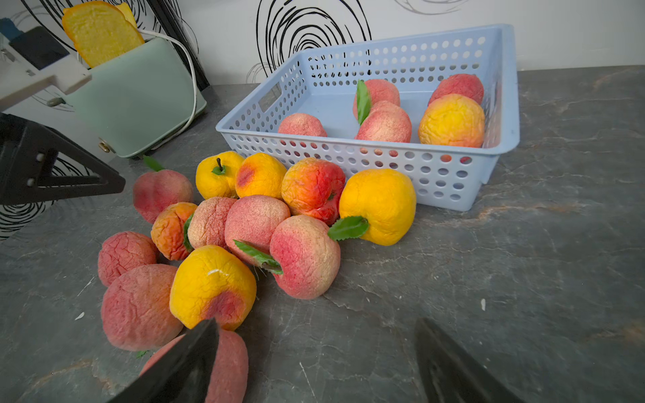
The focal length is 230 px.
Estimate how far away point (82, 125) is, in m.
0.561
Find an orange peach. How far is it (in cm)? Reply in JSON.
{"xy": [166, 232], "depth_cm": 25.9}
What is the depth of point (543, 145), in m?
0.263
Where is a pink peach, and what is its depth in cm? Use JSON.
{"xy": [128, 251], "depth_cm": 25.8}
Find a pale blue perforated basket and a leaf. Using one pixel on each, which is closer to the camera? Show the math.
Pale blue perforated basket: at (312, 84), depth ≈ 47.9 cm
Leaf: at (350, 227), depth ≈ 20.5 cm
Compare the depths: 20.5 < 47.9
Closer: leaf
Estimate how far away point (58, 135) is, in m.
0.203
